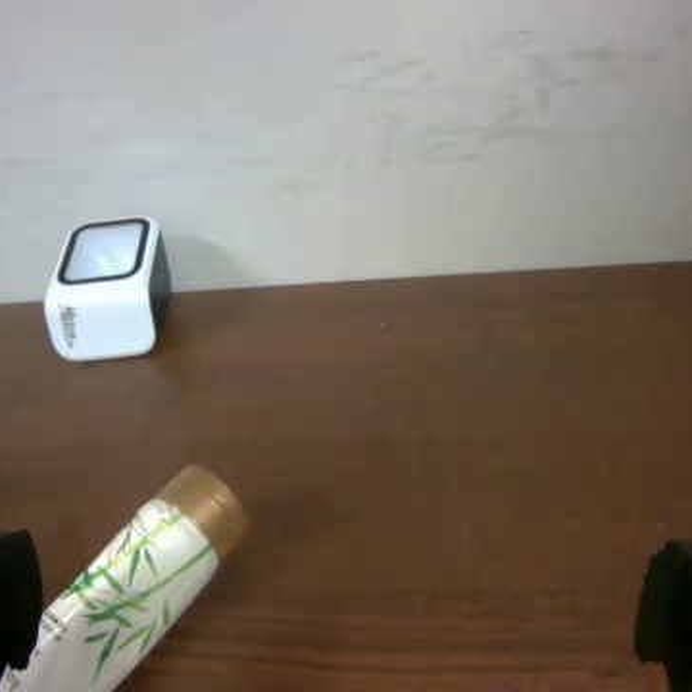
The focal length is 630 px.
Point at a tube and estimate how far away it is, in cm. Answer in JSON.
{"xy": [110, 616], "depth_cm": 26.0}
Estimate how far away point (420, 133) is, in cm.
56.3
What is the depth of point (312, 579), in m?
0.31
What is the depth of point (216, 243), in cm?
62.9
